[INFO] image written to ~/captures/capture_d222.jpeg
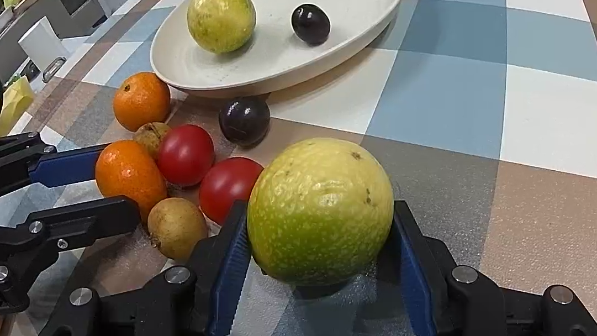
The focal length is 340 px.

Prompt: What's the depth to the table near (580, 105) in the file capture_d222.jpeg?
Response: 14 centimetres.

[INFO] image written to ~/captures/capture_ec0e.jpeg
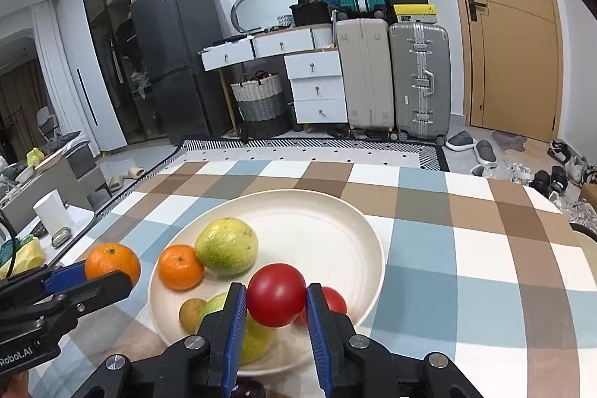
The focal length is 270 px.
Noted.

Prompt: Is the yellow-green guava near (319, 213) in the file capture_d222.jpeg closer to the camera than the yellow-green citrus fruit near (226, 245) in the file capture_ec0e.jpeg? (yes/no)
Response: Yes.

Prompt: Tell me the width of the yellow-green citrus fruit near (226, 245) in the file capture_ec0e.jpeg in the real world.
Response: 5 centimetres.

